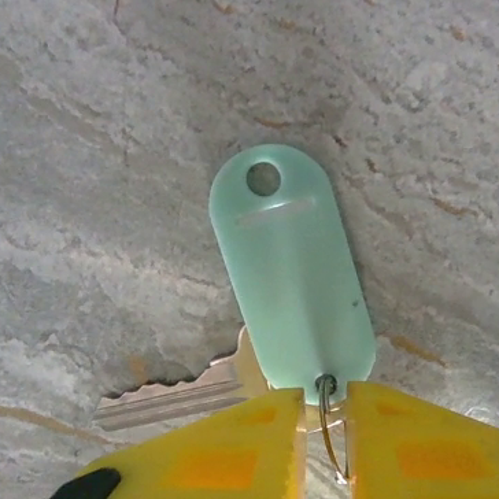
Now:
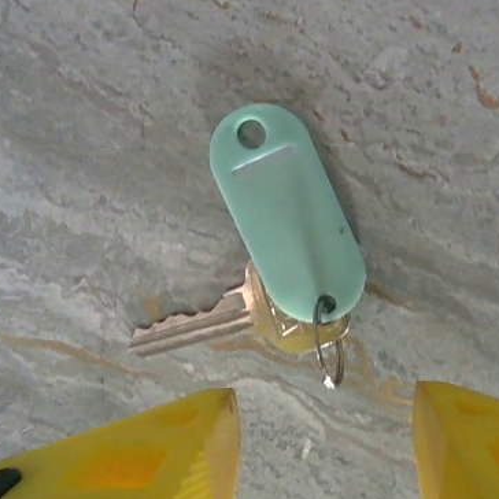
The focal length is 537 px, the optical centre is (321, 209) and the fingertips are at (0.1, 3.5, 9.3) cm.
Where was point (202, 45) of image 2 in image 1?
[199, 58]
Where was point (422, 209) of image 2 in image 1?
[461, 250]
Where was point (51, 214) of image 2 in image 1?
[12, 258]
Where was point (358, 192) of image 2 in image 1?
[386, 231]
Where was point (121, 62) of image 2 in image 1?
[99, 76]
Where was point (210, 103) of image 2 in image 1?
[209, 126]
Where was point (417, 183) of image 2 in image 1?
[455, 220]
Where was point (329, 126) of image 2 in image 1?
[353, 155]
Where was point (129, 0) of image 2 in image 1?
[109, 2]
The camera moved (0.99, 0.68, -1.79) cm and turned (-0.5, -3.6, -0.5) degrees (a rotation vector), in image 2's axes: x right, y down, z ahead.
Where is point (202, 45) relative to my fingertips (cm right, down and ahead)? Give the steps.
In image 1: (199, 58)
Lens distortion: small
With the camera's turn undone = (199, 58) rotated by (0.5, 3.6, 0.5) degrees = (235, 54)
Shift in x = 235 - 202 = 33 px
Pixels from centre = 235 - 321 = -86 px
Depth = (focal length * move right - pixels from centre * move ahead) / shift = (537 * 0.99 - (-86) * (-1.79)) / 33 = (531.63 - 153.94) / 33 = 377.69 / 33 = 11.4 cm
Right of the camera = (x - centre x) * depth / focal length = (202 - 321) * 11.4 / 537 = -2.5 cm
Down from the camera = (y - centre y) * depth / focal length = (45 - 209) * 11.4 / 537 = -3.5 cm
Offset = (right, down, depth) - fingertips = (-2.5, -3.5, 11.4) - (0.1, 3.5, 9.3) = (-2.6, -7.0, 2.1) cm
Between the fingers? no
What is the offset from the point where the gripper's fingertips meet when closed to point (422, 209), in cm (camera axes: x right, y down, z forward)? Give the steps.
In image 1: (461, 250)
Lens distortion: small
With the camera's turn undone = (461, 250) rotated by (0.5, 3.6, 0.5) degrees = (497, 247)
Shift in x = 497 - 422 = 75 px
Pixels from centre = 497 - 321 = 176 px
Depth = (focal length * move right - pixels from centre * move ahead) / shift = (537 * 0.99 - 176 * (-1.79)) / 75 = (531.63 - (-315.04)) / 75 = 846.67 / 75 = 11.3 cm
Right of the camera = (x - centre x) * depth / focal length = (422 - 321) * 11.3 / 537 = 2.1 cm
Down from the camera = (y - centre y) * depth / focal length = (209 - 209) * 11.3 / 537 = 0.0 cm
Offset = (right, down, depth) - fingertips = (2.1, 0.0, 11.3) - (0.1, 3.5, 9.3) = (2.0, -3.5, 2.0) cm
Between the fingers? no
